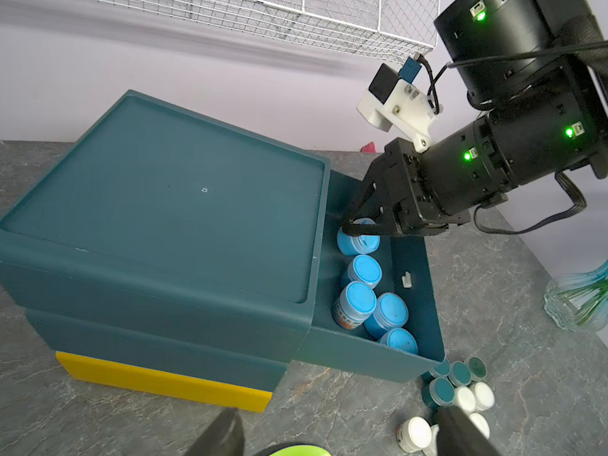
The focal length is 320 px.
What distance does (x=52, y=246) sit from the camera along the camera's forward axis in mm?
211

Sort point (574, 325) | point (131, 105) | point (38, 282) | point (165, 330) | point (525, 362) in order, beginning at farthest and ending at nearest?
point (574, 325), point (525, 362), point (131, 105), point (165, 330), point (38, 282)

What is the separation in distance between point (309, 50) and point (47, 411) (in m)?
0.61

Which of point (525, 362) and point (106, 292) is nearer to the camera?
point (106, 292)

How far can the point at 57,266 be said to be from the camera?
0.21 metres

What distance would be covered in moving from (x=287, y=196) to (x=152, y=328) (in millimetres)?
146

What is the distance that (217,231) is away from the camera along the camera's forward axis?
0.25 m

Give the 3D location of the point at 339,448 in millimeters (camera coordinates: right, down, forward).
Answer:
(44, 250, 373)

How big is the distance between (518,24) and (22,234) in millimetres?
312

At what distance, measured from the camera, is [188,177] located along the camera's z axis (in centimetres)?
27.8

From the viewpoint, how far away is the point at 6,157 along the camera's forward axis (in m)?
0.52

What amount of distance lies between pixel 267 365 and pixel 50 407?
0.24 metres

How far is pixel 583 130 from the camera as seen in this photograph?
171mm

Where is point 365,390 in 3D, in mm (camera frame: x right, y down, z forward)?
(86, 209, 423)

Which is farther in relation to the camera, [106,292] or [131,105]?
[131,105]

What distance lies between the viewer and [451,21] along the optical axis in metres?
0.18

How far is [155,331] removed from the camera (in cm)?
25.4

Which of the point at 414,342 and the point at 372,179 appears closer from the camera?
the point at 372,179

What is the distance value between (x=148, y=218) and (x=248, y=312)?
9.7 centimetres

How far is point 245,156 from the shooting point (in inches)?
12.30

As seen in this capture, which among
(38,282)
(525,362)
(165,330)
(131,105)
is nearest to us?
(38,282)

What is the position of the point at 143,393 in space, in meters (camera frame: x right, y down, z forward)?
(-0.176, 0.172, 0.365)

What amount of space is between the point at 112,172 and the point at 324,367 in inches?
12.82
